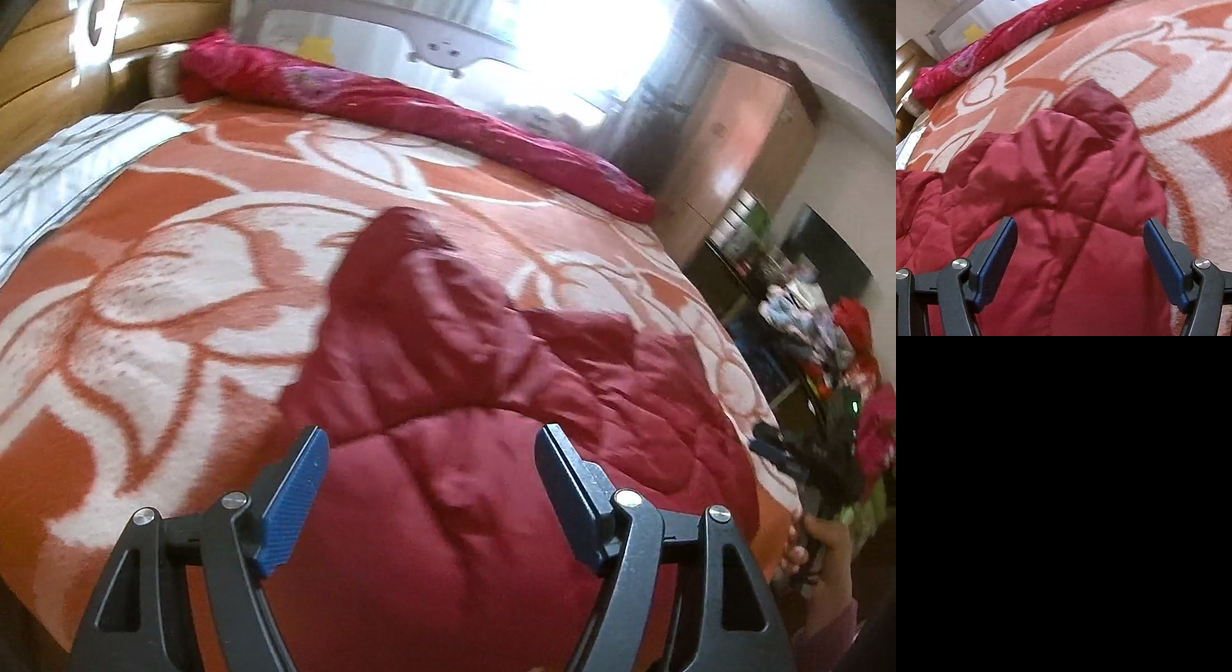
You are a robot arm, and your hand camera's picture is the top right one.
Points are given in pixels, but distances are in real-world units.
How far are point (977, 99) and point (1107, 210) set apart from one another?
0.748 meters

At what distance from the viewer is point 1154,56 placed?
14.84 inches

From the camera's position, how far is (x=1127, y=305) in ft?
0.383

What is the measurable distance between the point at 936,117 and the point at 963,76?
0.907 ft

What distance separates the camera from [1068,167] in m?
0.186

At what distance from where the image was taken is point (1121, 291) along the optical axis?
123mm

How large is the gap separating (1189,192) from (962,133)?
2.122ft

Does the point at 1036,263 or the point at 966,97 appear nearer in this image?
the point at 1036,263

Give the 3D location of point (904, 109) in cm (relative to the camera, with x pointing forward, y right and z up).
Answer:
(121.7, -116.0, 40.6)

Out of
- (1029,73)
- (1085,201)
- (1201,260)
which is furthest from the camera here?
(1029,73)

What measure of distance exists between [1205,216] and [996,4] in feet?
5.812

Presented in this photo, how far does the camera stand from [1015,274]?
151 millimetres

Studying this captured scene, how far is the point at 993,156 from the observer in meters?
0.240

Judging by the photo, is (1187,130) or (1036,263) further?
(1187,130)

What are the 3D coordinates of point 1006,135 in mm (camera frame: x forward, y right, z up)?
(264, -71, 39)

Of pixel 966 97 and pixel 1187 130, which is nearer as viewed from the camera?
pixel 1187 130

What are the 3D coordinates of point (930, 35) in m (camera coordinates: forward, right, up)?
(1.399, -1.212, 1.155)

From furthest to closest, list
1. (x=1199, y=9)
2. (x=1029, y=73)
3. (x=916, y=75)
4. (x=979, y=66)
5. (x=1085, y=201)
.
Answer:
(x=916, y=75) > (x=979, y=66) > (x=1029, y=73) > (x=1199, y=9) > (x=1085, y=201)

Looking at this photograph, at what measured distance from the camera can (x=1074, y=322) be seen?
125 mm

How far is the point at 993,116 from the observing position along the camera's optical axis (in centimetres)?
57.6

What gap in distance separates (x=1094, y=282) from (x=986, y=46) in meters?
1.177

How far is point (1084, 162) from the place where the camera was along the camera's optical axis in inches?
7.28

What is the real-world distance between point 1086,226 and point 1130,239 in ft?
0.116
